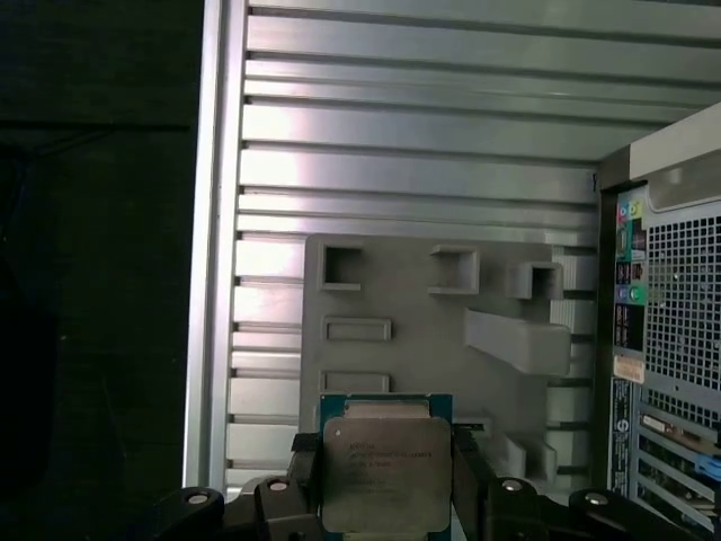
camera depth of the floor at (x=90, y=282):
119.9 centimeters
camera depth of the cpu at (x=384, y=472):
14.7 centimeters
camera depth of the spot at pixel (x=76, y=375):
119.3 centimeters
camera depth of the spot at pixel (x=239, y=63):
39.1 centimeters
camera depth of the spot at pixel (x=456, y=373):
39.1 centimeters
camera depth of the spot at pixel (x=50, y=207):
119.4 centimeters
